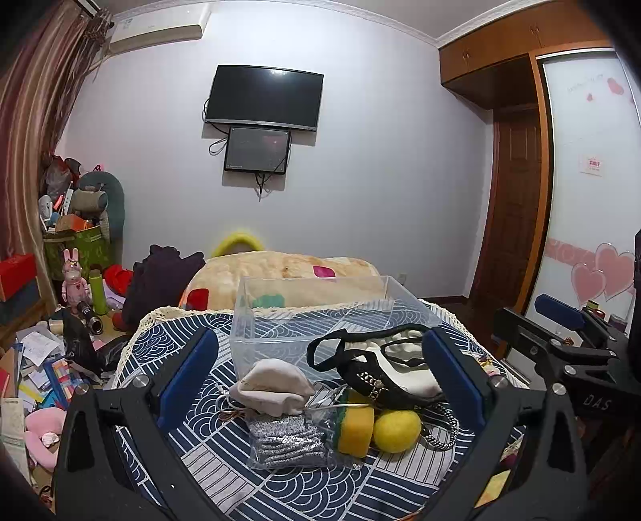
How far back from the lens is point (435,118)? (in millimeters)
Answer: Close to 1651 mm.
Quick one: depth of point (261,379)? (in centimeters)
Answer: Estimated at 18.9 cm.
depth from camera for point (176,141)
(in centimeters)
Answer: It's about 127.8 cm away.
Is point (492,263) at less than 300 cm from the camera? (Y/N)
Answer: Y.
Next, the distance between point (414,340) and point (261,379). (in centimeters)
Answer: They're about 15.6 cm apart.
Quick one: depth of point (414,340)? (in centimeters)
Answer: It's 23.3 cm away.
